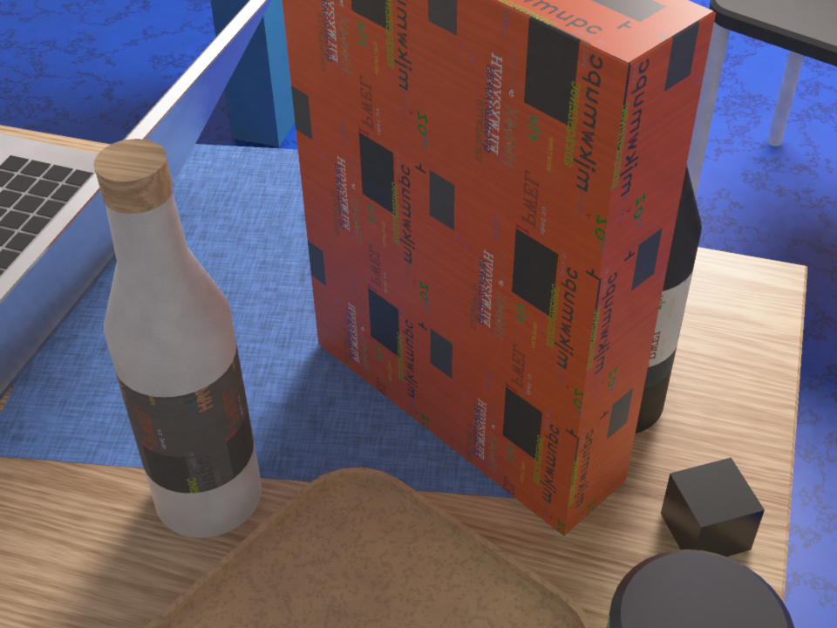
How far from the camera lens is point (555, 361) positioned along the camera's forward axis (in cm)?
52.9

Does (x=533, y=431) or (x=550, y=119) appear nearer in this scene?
(x=550, y=119)

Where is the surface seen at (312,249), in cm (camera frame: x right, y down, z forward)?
(-6.2, -3.7, 65.4)

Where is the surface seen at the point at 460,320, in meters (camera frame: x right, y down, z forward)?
(0.022, 0.003, 0.573)

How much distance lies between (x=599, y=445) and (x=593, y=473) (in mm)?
22

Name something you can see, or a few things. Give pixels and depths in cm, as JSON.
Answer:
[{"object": "box", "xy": [499, 217], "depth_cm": 50.5}, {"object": "bottle", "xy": [174, 352], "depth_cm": 51.2}]

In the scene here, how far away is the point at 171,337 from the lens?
0.509 metres

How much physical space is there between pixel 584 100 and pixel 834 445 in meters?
1.349

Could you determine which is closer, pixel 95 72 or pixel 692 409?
pixel 692 409

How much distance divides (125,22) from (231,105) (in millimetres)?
562

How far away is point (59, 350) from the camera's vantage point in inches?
28.06

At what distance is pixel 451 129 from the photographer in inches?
19.62

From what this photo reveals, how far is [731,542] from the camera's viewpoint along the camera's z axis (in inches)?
23.16

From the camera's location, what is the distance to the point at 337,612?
57.2cm

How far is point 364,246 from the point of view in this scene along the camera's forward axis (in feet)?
1.992

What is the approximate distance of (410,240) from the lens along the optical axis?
1.870 feet

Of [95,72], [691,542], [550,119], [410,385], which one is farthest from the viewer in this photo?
[95,72]

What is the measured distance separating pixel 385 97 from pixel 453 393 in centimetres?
17.6
